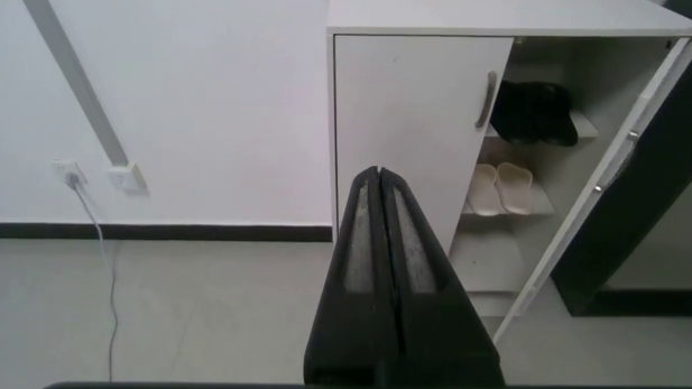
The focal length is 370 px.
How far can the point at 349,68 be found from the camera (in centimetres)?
50.0

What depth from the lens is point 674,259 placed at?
85.3cm

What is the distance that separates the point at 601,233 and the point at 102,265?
4.494 ft

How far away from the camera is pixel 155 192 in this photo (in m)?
1.04

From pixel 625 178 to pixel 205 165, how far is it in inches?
38.81

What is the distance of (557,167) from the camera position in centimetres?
79.2

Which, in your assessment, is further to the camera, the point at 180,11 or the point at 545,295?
the point at 545,295

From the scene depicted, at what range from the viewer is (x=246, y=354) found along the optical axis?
36.20 inches

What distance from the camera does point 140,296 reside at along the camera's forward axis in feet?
3.39

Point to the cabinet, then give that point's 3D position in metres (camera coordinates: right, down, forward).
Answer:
(417, 113), at (0.108, -0.122, 0.552)

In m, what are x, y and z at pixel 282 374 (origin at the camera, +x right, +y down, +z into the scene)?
(-0.155, 0.438, 0.880)

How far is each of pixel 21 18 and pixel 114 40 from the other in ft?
0.55

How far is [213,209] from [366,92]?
2.374ft

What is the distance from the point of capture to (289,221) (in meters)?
1.12

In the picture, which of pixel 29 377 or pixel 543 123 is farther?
pixel 29 377

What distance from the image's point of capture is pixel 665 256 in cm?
83.8

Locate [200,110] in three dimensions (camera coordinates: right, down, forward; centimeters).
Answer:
(-34.3, -19.7, 85.9)

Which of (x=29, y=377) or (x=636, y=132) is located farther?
(x=29, y=377)
